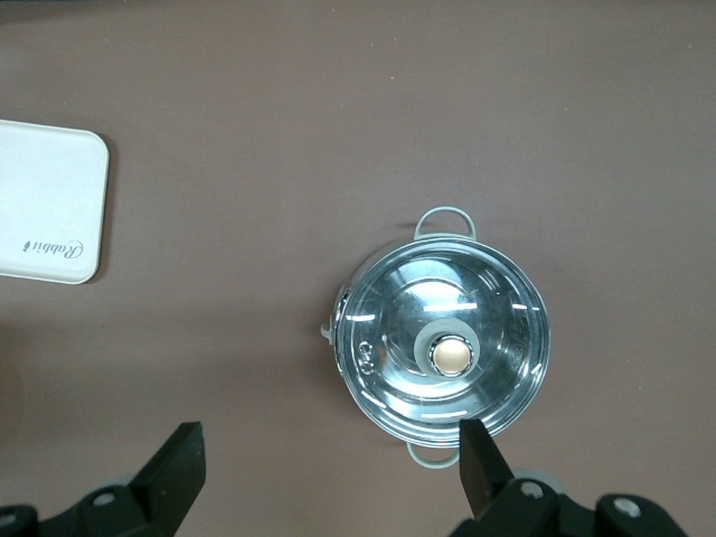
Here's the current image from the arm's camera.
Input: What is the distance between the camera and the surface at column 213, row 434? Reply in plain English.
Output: Around 638 millimeters.
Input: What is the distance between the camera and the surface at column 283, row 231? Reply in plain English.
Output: Around 619 millimeters.
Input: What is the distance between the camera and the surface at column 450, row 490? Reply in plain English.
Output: Around 635 millimeters.
